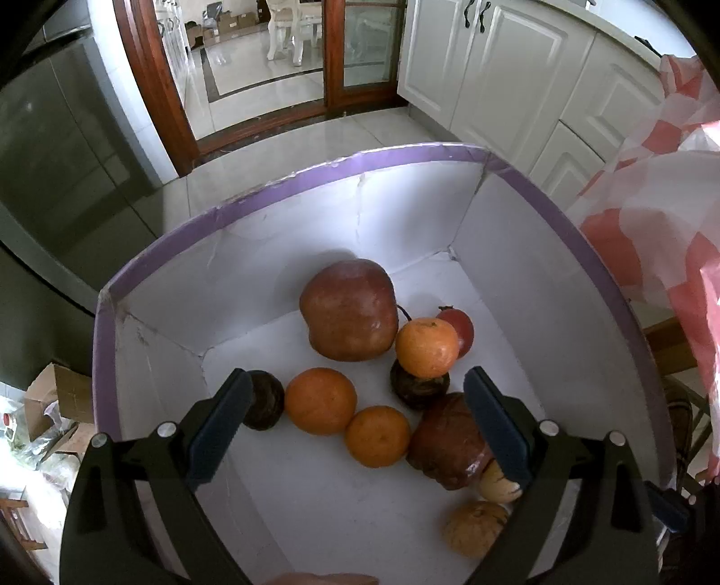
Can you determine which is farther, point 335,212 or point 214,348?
point 214,348

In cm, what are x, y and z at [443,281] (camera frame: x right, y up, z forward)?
(7.2, 1.3, 23.2)

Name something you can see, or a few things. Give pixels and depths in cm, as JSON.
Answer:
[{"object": "big pomegranate", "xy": [350, 310], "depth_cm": 15.6}]

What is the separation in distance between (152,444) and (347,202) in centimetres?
15.0

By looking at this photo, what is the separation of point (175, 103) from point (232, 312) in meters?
1.162

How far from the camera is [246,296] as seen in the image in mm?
178

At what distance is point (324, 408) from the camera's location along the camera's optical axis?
6.15 inches

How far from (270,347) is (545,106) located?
879 millimetres

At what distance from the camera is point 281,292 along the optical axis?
195 millimetres

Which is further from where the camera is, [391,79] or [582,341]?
[391,79]

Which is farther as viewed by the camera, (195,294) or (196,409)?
(195,294)

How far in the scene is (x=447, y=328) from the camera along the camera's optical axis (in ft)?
0.539

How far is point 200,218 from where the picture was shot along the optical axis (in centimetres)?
11.4

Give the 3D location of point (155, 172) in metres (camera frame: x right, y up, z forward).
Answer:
(-0.873, 0.530, 0.860)

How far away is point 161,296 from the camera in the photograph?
0.129 meters

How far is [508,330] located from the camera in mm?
206

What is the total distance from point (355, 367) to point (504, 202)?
0.157 metres

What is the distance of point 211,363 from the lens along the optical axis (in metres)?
0.197
